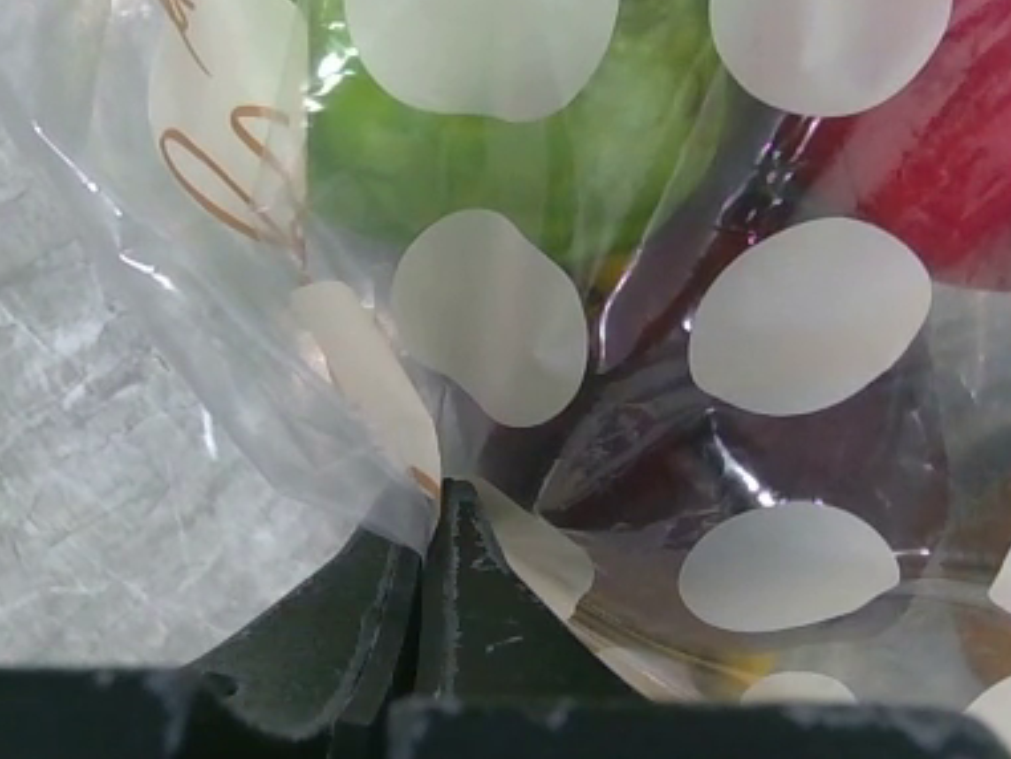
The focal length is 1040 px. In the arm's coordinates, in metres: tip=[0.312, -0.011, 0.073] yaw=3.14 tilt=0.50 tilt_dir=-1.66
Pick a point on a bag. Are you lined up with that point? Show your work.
Bag: pixel (757, 152)
Going straight down, the gripper lands at: (438, 475)
Offset right in the picture ≈ 0.042 m
Offset up in the picture ≈ 0.049 m
Picture right, in the arm's axes = (cos(yaw), sin(yaw)) = (cos(3.14), sin(3.14)) = (-1.000, 0.002)
Picture up, in the arm's axes = (-sin(yaw), cos(yaw)) = (-0.002, -1.000)
Move = offset right * picture right + offset up * picture up = 0.042 * (-1.000, 0.002) + 0.049 * (-0.002, -1.000) = (-0.042, -0.049) m
Goal = tip + move = (0.312, -0.011) + (-0.042, -0.049) = (0.270, -0.060) m
Distance to move = sqrt((-0.042)^2 + (-0.049)^2) = 0.065 m
Lined up (within 0.02 m)? 0.065 >= 0.02, so no
